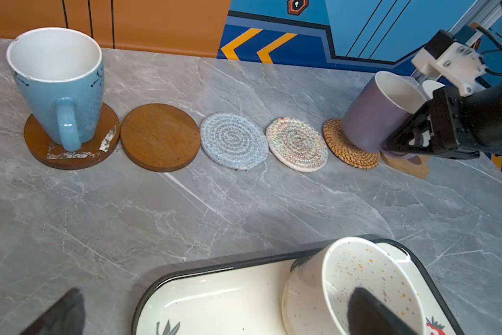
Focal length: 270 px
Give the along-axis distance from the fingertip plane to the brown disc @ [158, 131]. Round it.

29 centimeters.

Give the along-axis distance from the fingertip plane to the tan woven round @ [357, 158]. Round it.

34 centimeters.

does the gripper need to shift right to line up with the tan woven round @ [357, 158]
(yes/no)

Yes.

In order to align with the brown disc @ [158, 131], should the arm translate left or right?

Left.

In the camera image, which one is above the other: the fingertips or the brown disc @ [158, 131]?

The brown disc @ [158, 131].

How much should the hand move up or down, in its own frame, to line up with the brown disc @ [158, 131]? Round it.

6 centimeters down.

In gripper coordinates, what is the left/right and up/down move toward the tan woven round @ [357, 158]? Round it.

24 centimeters right, 13 centimeters down.

